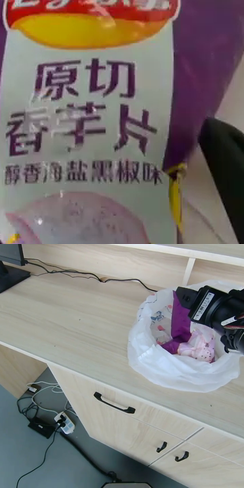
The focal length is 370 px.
the purple chip bag at (84, 148) distance to camera (mm): 111
the point at (40, 36) distance from lens (mm): 122
distance from camera to the point at (19, 9) (mm): 127
